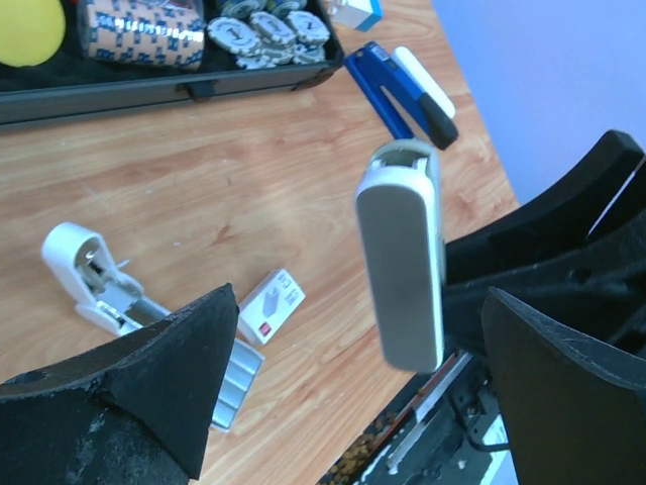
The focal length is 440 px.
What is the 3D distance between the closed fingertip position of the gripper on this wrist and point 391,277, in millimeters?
28

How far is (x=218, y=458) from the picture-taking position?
0.972 ft

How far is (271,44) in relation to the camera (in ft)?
1.22

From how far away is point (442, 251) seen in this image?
190mm

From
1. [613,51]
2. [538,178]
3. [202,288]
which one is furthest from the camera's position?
[538,178]

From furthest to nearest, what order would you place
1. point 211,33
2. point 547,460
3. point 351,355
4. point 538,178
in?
point 538,178
point 351,355
point 211,33
point 547,460

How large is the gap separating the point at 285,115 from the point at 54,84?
191mm

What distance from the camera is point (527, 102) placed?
2.206ft

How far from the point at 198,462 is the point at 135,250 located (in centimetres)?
20.9

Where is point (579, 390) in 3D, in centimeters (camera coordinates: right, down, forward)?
(5.0, 2.9, 7.9)

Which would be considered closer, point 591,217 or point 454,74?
point 591,217

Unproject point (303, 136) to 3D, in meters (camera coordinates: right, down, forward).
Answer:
(-0.018, -0.100, 0.419)

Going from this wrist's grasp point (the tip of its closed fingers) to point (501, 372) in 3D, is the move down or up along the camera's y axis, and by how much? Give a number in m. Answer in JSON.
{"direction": "down", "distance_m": 0.020}

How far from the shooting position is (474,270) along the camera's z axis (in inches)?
8.39

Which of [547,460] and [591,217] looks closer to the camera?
[547,460]

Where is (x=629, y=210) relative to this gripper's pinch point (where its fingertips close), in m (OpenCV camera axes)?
(0.118, -0.033, 0.025)

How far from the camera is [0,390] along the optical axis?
0.226ft

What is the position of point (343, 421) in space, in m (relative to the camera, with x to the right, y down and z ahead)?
(0.018, 0.151, 0.366)

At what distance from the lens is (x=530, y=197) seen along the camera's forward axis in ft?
2.34

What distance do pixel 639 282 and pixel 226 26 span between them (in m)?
0.33

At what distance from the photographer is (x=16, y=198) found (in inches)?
10.46

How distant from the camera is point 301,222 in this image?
0.39 metres

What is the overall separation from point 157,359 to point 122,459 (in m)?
0.02

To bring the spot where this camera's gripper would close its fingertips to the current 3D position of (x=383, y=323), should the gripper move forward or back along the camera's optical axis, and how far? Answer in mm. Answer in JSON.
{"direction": "forward", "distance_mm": 39}

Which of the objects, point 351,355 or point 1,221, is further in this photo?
point 351,355

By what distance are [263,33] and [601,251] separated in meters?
0.31

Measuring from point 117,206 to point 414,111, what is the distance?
0.32 meters
